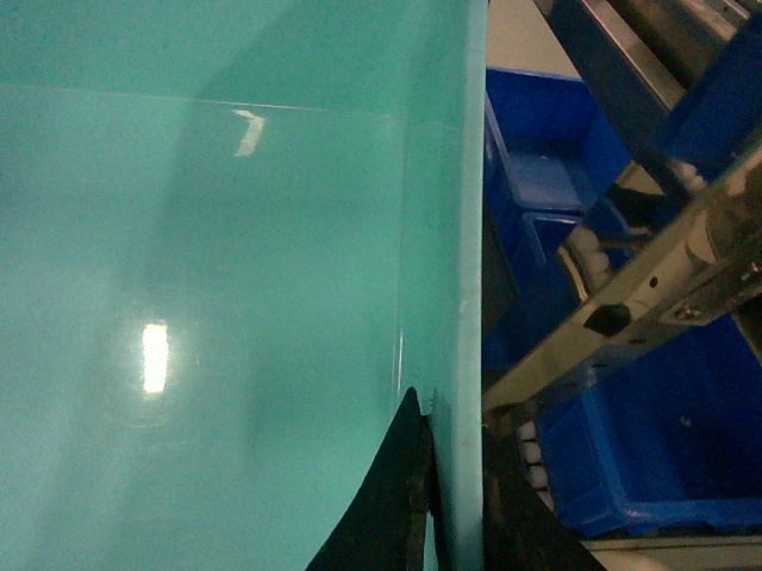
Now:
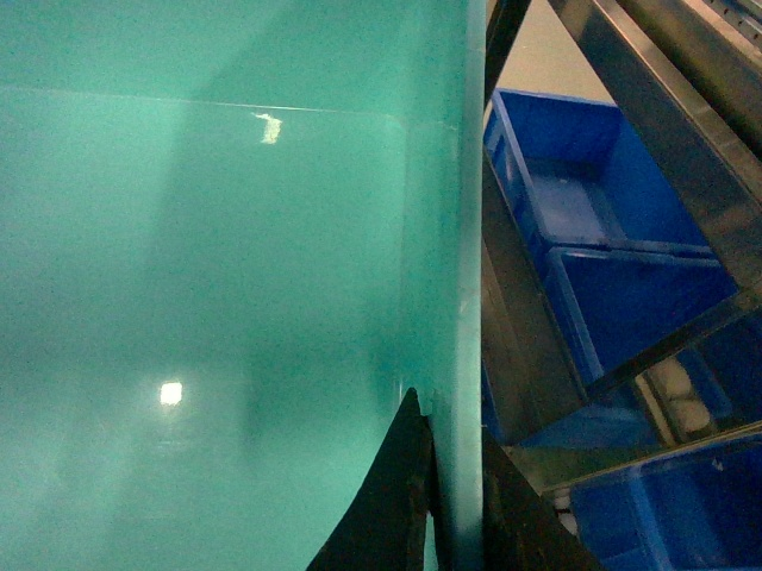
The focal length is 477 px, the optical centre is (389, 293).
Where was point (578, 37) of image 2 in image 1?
[546, 10]
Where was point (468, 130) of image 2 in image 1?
moved
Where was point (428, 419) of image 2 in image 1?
on the gripper
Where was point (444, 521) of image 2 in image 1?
on the gripper
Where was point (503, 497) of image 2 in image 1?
on the gripper
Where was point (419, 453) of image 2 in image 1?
on the gripper
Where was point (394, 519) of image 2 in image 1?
on the gripper
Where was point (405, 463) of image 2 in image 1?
on the gripper
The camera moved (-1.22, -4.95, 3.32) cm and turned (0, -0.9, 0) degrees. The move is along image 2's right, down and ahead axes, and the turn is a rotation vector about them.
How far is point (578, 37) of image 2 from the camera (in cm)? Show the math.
In image 1: (546, 10)
Lens distortion: small
Corrected for the turn = (546, 10) rotated by (0, 0.9, 0) degrees = (554, 8)
Shift in y = 8 - 37 = -29 px
Pixels from centre = 8 - 293 = -285 px
Depth = (focal length · move down - pixels from centre · move ahead) / shift = (477 · (-4.95) - (-285) · 3.32) / (-29) = (-2361.15 - (-946.2)) / (-29) = -1414.95 / (-29) = 48.8 cm
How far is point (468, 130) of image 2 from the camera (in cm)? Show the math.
In image 1: it moved, so can't triangulate
Estimated depth ≈ 8.6 cm
